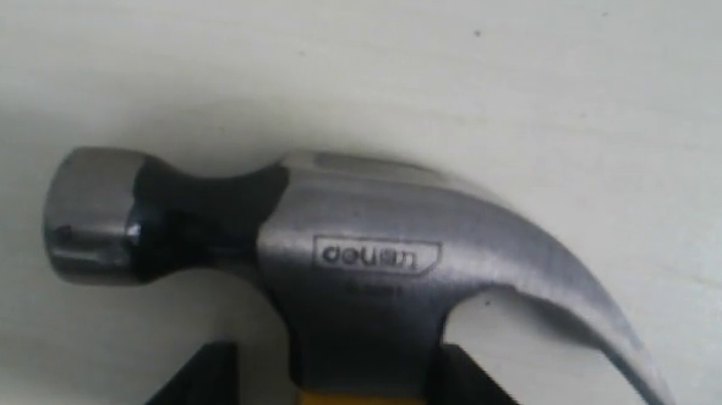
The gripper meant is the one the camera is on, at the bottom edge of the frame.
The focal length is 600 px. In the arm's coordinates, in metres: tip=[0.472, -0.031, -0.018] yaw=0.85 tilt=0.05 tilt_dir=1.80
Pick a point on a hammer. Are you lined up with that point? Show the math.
Hammer: at (364, 250)
Going straight down, the gripper lands at: (336, 386)
Error right in the picture: about 0.003 m
Error up in the picture: about 0.036 m
Picture right, in the arm's axes = (cos(yaw), sin(yaw)) = (cos(0.85), sin(0.85)) = (0.660, 0.751)
Picture up, in the arm's axes = (-sin(yaw), cos(yaw)) = (-0.751, 0.660)
Move = error right * picture right + error up * picture up = 0.003 * (0.660, 0.751) + 0.036 * (-0.751, 0.660) = (-0.025, 0.026) m
New position = tip + move = (0.472, -0.031) + (-0.025, 0.026) = (0.447, -0.005) m
Distance to move = sqrt((-0.025)^2 + 0.026^2) = 0.036 m
Lined up (within 0.02 m)? 0.036 >= 0.02, so no
